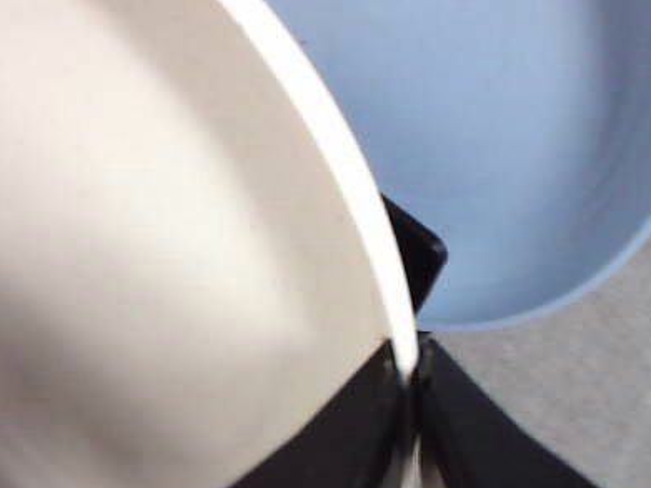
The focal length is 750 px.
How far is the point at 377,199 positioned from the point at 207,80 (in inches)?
1.78

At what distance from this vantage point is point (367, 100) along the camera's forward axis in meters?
0.276

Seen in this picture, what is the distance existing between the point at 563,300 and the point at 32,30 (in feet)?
0.562

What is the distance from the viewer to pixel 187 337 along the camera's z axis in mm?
170

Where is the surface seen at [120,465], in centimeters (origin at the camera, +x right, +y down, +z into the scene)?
(-4.8, 5.2, 18.9)

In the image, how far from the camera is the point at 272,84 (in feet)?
0.427

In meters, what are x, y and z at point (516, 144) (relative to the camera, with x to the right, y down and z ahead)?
(0.065, -0.034, 0.249)

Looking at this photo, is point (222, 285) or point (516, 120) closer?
point (222, 285)

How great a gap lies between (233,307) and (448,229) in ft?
0.412

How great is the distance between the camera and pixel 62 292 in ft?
0.591

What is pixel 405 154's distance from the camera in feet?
0.892

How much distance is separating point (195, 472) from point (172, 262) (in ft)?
0.165

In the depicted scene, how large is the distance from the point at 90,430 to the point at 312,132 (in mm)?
106

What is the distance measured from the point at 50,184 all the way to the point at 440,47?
14.2 cm

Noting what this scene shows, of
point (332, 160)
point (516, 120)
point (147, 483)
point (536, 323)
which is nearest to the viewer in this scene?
point (332, 160)

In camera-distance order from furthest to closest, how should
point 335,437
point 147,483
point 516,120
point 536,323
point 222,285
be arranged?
point 536,323, point 516,120, point 147,483, point 222,285, point 335,437

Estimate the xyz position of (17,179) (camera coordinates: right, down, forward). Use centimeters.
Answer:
(-6.7, -1.4, 17.5)

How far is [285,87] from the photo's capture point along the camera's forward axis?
0.122 m

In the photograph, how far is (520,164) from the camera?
0.821 ft

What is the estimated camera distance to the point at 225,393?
0.559ft

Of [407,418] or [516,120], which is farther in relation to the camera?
[516,120]

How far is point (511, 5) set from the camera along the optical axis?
238mm

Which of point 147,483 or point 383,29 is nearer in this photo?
point 147,483
